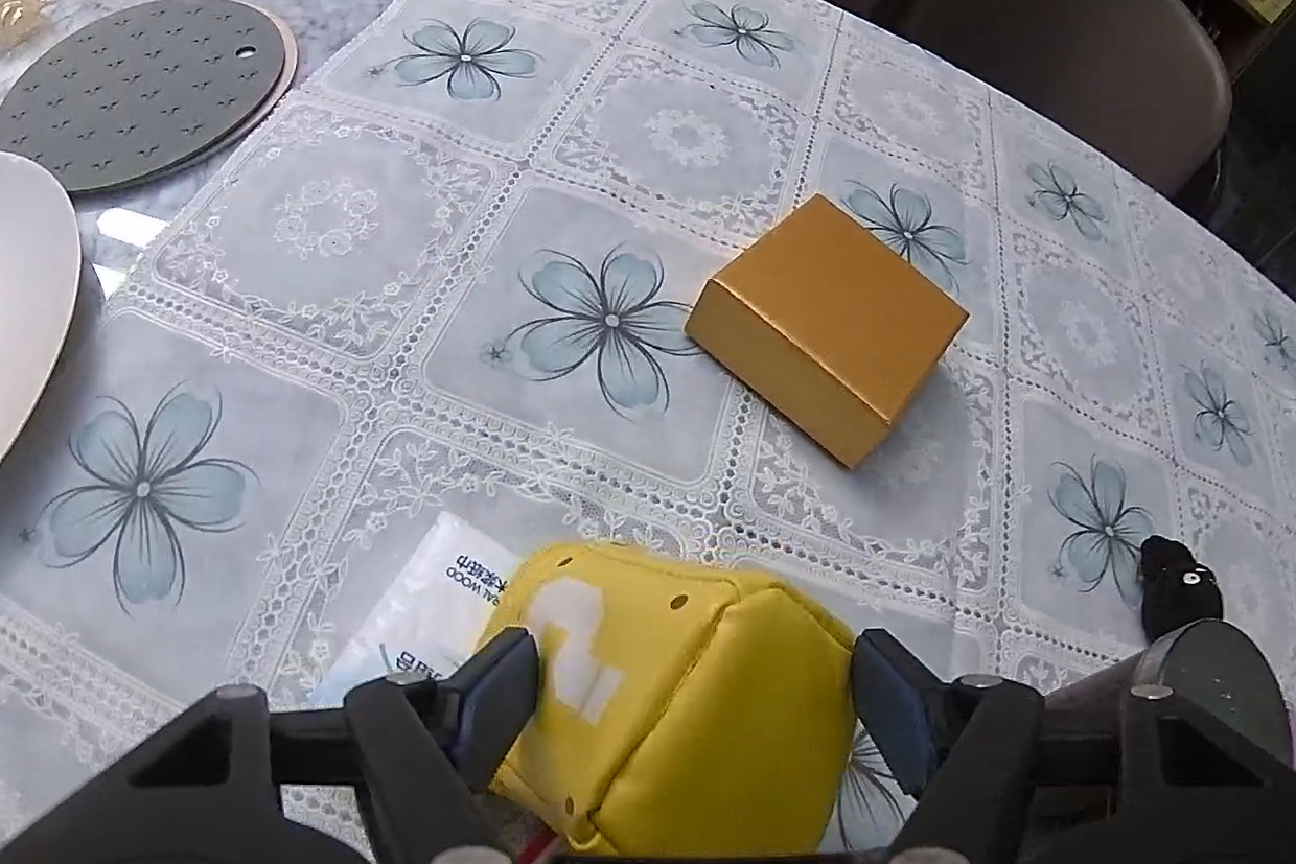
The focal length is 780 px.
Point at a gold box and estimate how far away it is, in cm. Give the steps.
Pixel: (816, 317)
Endpoints: (742, 253), (912, 394)
Size in pixels = sqrt((912 - 742)**2 + (394 - 253)**2) = 221 px
Physical size ~ 8.4 cm
Distance = focal length * physical size / size in pixels = 780 * 8.4 / 221 = 29.6 cm
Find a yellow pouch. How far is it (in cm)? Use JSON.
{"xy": [694, 723], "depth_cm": 12.9}
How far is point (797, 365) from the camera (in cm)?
28.3
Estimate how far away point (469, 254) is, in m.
0.295
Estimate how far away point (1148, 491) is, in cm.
36.6
